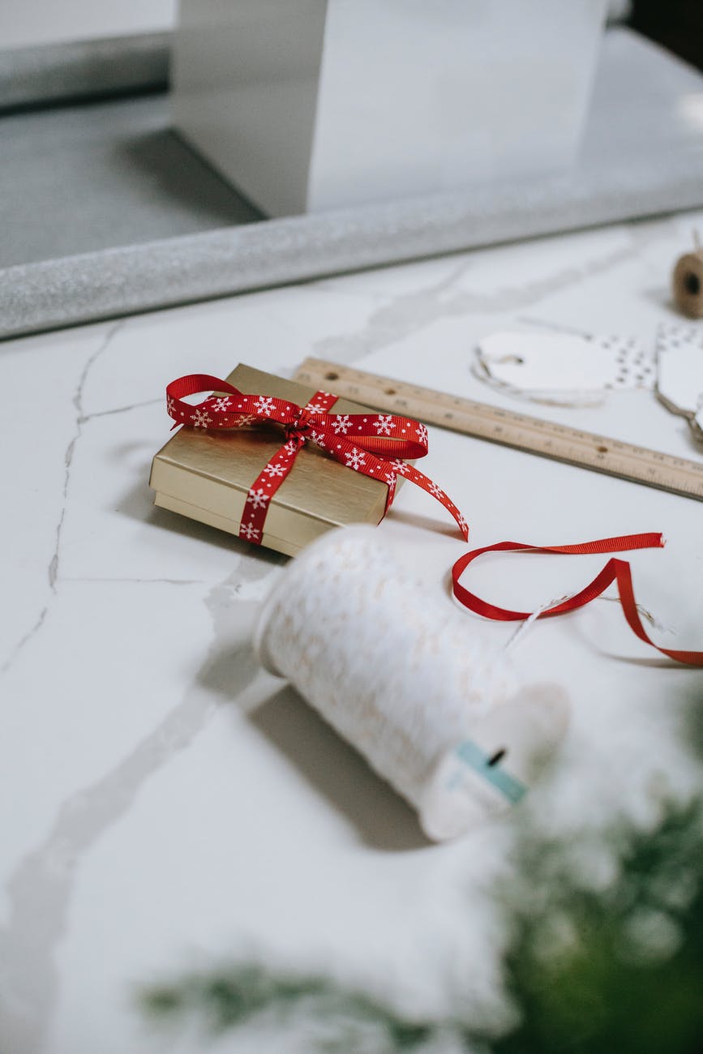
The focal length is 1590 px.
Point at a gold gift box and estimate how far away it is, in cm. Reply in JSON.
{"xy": [242, 460], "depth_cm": 57.3}
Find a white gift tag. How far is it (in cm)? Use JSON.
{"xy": [564, 366], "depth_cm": 69.0}
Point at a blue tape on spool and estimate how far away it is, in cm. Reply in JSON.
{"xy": [491, 770], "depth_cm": 47.2}
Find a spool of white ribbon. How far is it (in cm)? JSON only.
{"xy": [408, 681], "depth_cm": 48.2}
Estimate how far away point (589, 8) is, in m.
0.765
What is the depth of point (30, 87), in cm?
82.2
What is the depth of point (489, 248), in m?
0.780
